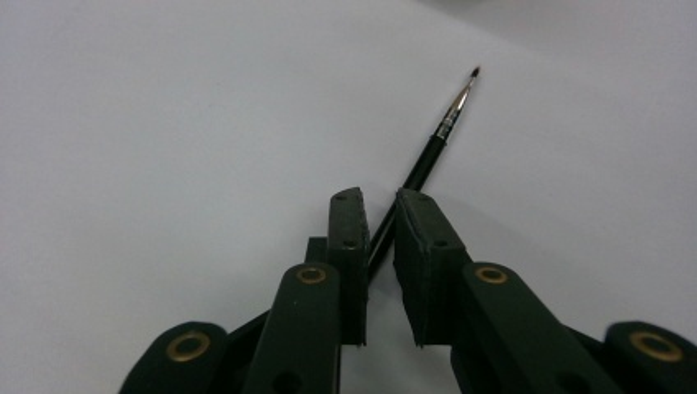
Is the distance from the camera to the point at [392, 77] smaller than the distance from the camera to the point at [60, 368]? No
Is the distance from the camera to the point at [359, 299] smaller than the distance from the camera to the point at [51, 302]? Yes
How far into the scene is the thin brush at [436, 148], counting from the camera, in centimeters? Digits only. 12.4
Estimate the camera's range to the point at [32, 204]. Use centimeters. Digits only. 11.5
